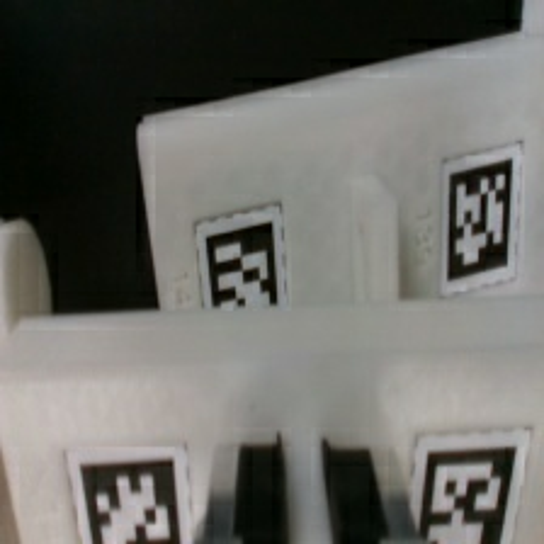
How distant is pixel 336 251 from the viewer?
0.385 ft

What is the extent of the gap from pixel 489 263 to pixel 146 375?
0.108 meters

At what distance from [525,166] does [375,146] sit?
0.159 ft

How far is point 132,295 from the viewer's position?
0.410ft

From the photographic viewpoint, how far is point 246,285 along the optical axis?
11.6 centimetres

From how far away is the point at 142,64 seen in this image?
0.370ft

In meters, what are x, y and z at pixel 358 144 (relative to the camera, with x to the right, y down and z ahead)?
(0.024, -0.020, 0.112)

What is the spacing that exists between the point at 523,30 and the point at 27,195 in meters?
0.155

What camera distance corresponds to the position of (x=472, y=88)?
11.3 cm

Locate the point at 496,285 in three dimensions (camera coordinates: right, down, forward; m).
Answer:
(0.072, 0.003, 0.126)

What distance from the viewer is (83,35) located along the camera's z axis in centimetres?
11.0

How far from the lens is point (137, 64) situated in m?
0.113

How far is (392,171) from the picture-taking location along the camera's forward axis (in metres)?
0.115

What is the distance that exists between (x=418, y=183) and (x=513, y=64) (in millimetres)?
33

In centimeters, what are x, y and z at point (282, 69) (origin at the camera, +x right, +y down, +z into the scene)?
(0.2, -3.4, 11.7)

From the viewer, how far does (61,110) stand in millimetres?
113

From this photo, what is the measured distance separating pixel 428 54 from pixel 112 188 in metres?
0.097

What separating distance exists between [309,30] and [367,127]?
24 millimetres
